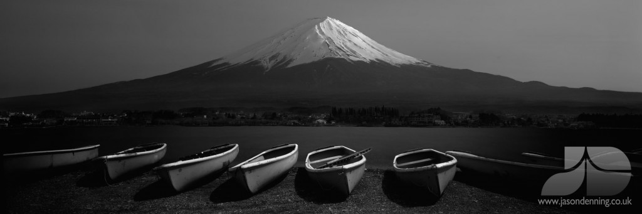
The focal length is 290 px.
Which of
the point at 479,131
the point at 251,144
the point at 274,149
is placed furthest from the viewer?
the point at 479,131

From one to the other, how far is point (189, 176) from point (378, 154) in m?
17.3

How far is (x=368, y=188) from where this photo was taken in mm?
14203

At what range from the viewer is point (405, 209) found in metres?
11.5

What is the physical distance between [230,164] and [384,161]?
11130 mm

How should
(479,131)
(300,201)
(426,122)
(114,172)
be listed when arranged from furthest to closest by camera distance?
(426,122), (479,131), (114,172), (300,201)

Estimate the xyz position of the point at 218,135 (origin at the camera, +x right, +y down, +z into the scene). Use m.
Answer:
(-15.96, 4.49, 45.75)

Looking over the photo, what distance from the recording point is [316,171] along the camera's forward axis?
12078 mm

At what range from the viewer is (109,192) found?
13773 millimetres

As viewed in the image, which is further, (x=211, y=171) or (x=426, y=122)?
(x=426, y=122)

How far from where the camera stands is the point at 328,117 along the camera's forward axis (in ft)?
241

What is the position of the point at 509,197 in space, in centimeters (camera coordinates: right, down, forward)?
(821, 396, 1280)

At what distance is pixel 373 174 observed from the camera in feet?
54.4

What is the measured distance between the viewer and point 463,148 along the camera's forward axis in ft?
109

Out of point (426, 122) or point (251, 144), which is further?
point (426, 122)

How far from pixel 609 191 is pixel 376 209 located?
1035 centimetres

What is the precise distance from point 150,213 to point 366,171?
11.1 m

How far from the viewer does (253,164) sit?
1217 cm

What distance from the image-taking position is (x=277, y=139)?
4062cm

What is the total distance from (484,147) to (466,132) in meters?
21.0

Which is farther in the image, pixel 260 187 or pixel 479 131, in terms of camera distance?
pixel 479 131

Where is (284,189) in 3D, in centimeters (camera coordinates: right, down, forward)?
(-171, 393, 1394)

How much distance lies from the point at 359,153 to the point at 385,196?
3194 mm
